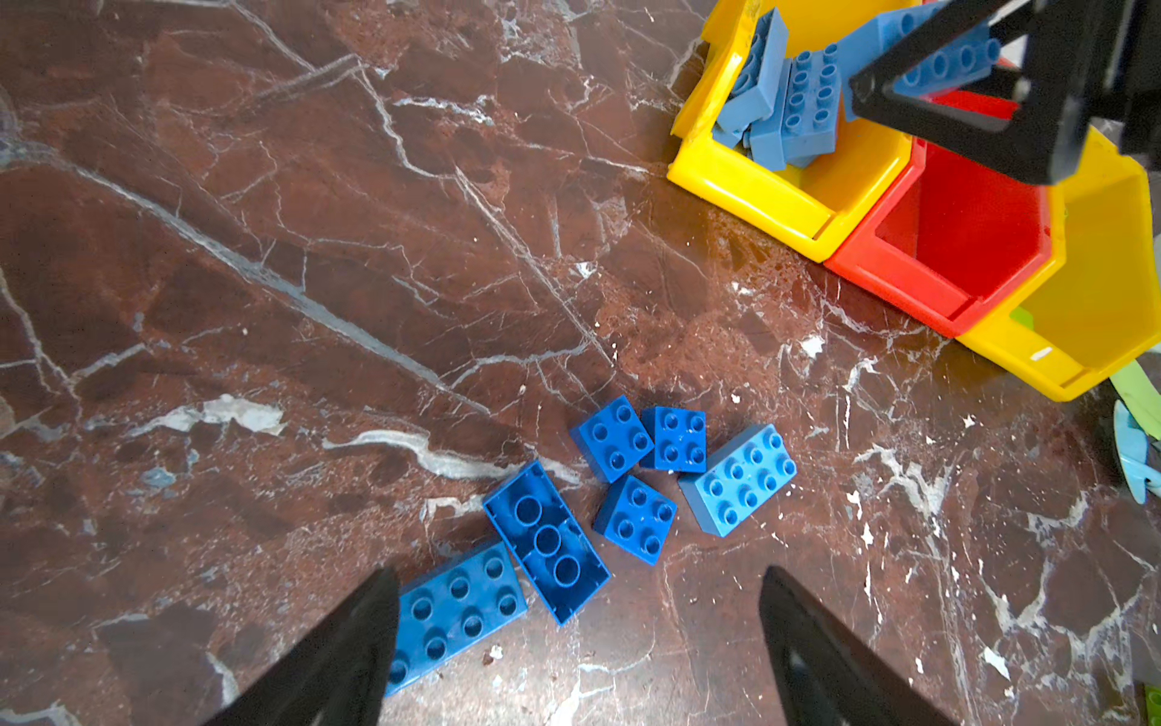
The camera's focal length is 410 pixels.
To hide the red container at <949, 243>, which half of the photo should you cover, the left or right?
right

After mirroring the image left-to-right, would the light blue lego at <751, 464> sit to the left or right of the small dark blue lego at <530, 515>?
left

If a person described the small dark blue lego at <530, 515> as being to the left of the light blue lego at <751, 464> here, did they get it right?
yes

If the camera panned left, would the red container at <949, 243>'s distance from the centre of the view grow?
yes

